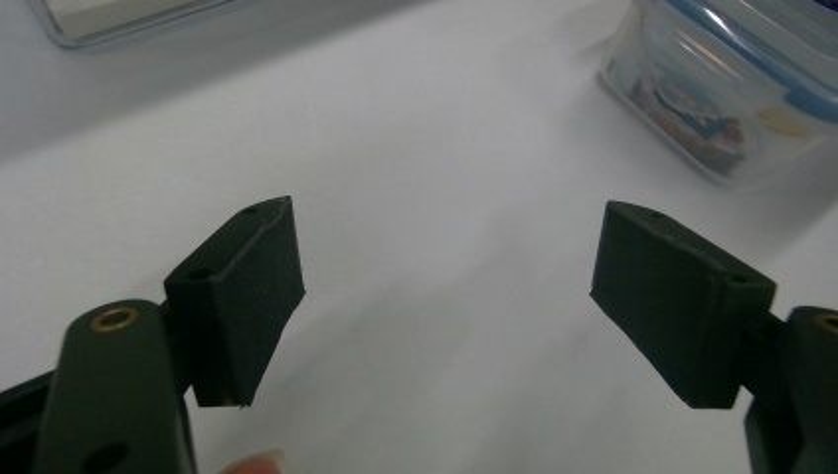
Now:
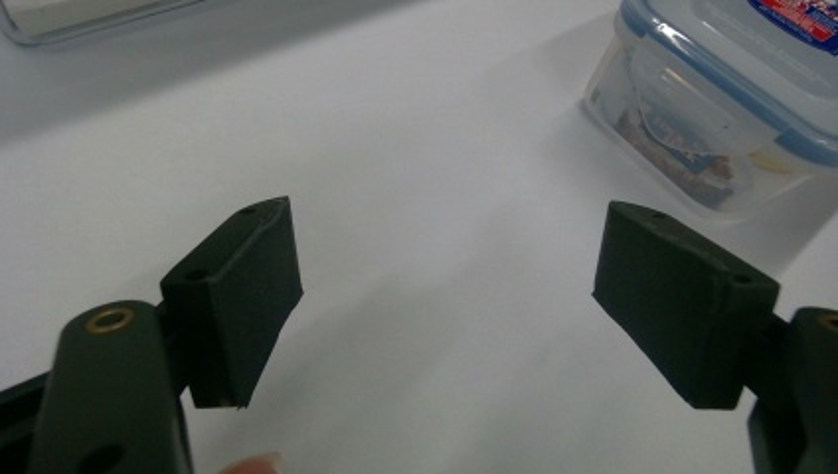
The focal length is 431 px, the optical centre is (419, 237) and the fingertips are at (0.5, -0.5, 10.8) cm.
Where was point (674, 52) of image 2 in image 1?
[685, 13]
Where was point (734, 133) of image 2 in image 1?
[743, 93]
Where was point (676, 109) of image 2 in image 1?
[688, 72]
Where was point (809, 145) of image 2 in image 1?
[822, 104]
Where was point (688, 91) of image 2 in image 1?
[699, 52]
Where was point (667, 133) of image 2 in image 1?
[679, 97]
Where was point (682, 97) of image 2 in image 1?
[693, 59]
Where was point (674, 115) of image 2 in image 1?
[686, 78]
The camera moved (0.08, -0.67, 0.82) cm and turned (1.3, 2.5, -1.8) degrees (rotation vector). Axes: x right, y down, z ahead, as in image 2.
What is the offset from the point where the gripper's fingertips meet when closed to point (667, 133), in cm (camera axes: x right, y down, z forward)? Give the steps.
Same point in image 1: (679, 97)
Lens distortion: small, but the shift is too small to rely on once the turn is undone
Depth by eye ≈ 15.4 cm
Right of the camera = (x − centre x) × depth ÷ focal length = (667 − 419) × 15.4 ÷ 431 = 8.9 cm
Down from the camera = (y − centre y) × depth ÷ focal length = (133 − 237) × 15.4 ÷ 431 = -3.7 cm
From the fingertips = (right, down, depth) − fingertips = (8.9, -3.7, 15.4) − (0.5, -0.5, 10.8) = (8.4, -3.2, 4.6) cm
If I closed now, would that point be between the fingertips? no
